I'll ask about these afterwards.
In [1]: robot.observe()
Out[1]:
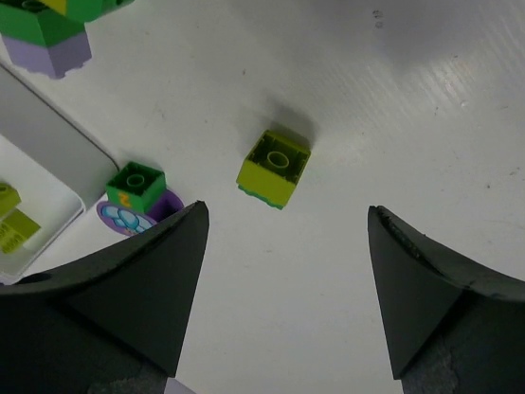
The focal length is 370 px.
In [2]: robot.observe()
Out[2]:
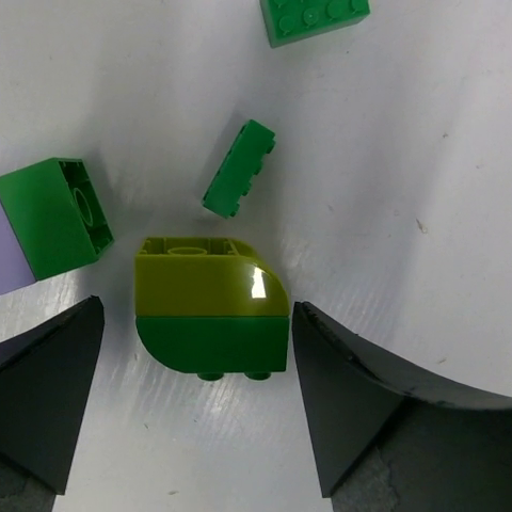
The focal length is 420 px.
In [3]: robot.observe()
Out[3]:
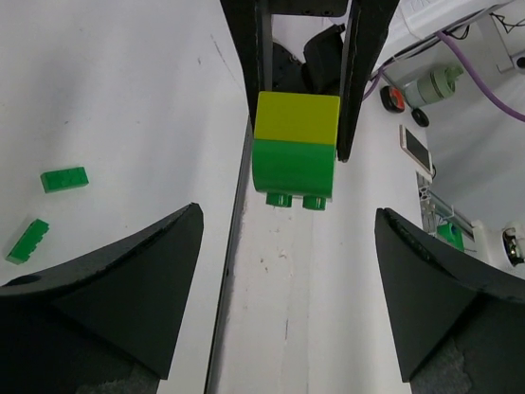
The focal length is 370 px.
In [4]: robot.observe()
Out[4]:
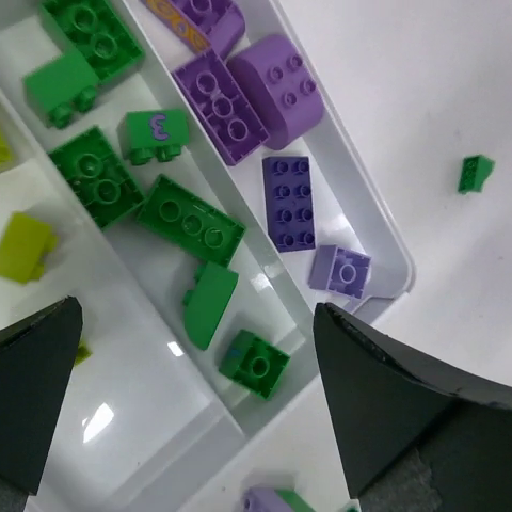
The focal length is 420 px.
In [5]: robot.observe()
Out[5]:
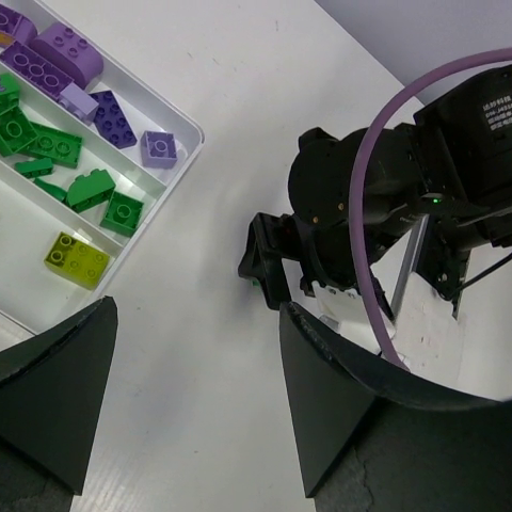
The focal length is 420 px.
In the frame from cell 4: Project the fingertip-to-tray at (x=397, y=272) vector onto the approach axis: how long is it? Around 10.1 centimetres to go.
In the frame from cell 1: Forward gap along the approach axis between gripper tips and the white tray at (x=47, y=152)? 9.9 centimetres more.
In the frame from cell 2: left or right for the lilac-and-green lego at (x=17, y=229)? That's left.
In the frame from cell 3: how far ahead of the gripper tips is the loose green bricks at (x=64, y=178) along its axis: 10.7 centimetres or so.
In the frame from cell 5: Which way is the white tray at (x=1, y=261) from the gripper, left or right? That's left.
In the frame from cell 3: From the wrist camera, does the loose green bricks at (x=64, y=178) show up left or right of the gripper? Left.
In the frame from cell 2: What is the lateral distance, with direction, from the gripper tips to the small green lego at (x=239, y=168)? Around 1.4 centimetres to the right.
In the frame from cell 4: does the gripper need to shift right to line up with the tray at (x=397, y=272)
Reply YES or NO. YES.
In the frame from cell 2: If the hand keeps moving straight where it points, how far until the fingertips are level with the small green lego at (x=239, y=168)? I'd say 2.7 centimetres.
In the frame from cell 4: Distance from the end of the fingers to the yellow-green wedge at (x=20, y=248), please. roughly 10.1 centimetres
